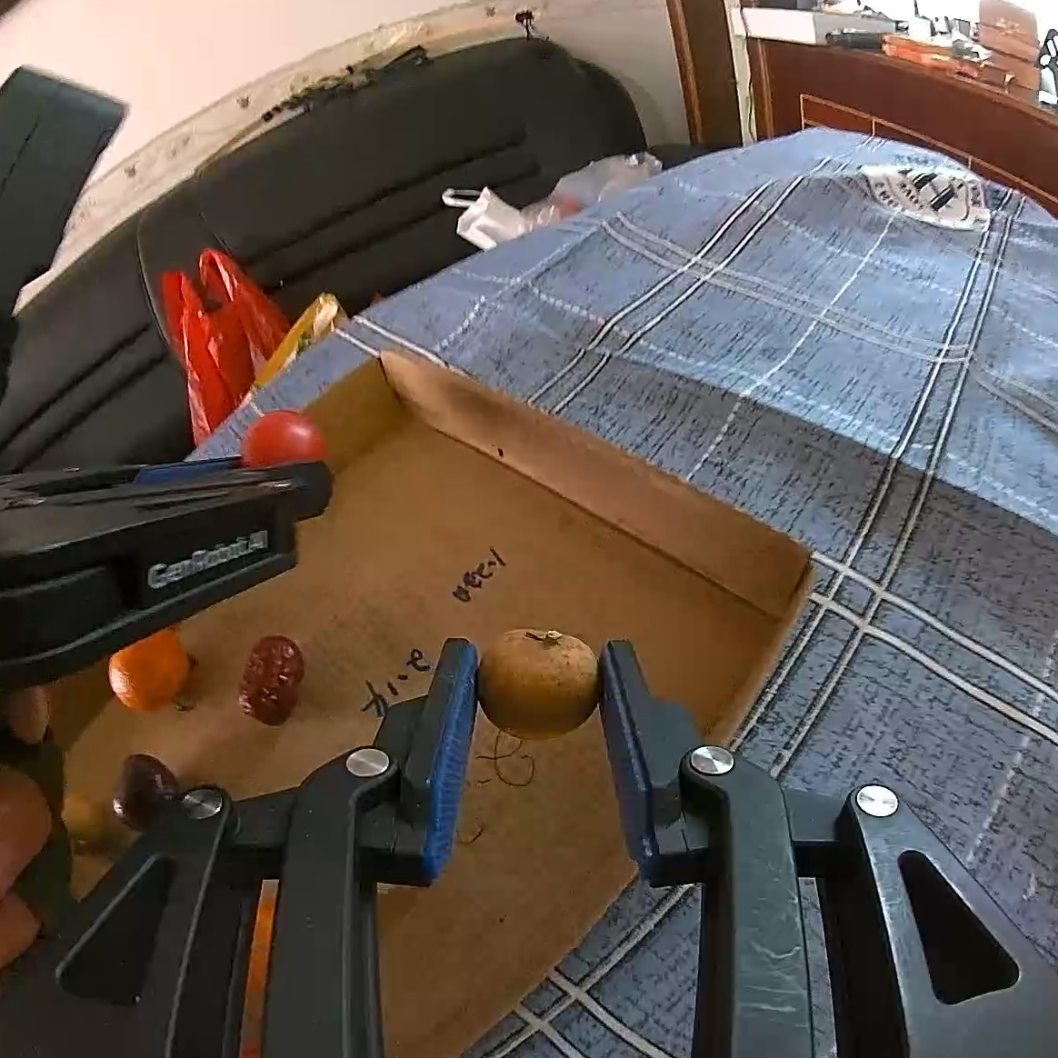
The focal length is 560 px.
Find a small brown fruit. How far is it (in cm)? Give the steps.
Position in the image: (536, 675)
Edges: (535, 739), (541, 630)
Apparent size = √((541 - 535)² + (739 - 630)²) = 109 px
Real size ≈ 2.3 cm
Depth = focal length · real size / apparent size = 560 · 2.3 / 109 = 11.8 cm
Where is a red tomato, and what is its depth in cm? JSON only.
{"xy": [284, 438], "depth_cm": 17.5}
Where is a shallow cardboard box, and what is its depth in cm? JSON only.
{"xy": [455, 479], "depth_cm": 22.8}
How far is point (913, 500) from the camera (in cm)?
17.2
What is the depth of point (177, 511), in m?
0.08
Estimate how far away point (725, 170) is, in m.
0.35
